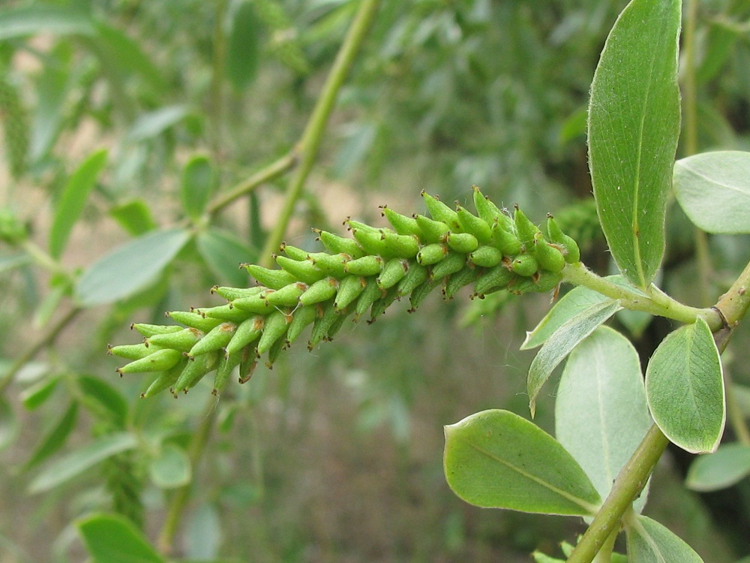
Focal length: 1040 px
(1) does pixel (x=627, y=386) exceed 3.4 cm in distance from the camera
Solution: yep
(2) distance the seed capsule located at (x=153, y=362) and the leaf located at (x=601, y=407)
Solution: It's about 3.6 cm.
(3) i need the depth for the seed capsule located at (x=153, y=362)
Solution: Roughly 6.8 cm from the viewpoint.
